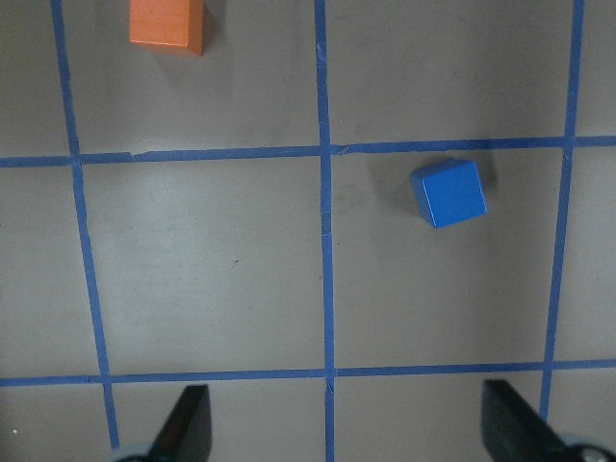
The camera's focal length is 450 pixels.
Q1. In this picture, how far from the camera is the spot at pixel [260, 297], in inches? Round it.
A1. 18

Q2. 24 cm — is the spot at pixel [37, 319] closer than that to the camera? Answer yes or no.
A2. No.

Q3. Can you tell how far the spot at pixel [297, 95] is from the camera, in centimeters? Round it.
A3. 42

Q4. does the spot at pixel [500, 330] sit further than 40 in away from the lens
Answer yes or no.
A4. No.

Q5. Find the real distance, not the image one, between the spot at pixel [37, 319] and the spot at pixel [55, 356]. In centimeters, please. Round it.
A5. 5

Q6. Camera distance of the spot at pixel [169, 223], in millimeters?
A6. 450

